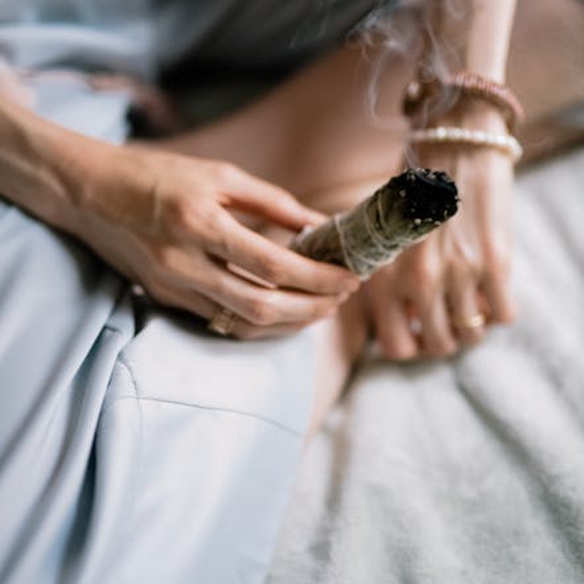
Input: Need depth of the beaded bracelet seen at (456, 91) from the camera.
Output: Estimated at 62.1 centimetres.
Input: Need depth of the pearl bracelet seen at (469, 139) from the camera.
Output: Estimated at 61.8 centimetres.
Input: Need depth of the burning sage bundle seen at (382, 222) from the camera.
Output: Estimated at 48.5 centimetres.
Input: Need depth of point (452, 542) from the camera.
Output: Estimated at 56.5 centimetres.
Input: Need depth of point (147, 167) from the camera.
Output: Estimated at 56.6 centimetres.
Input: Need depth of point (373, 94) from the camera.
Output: Estimated at 72.5 centimetres.
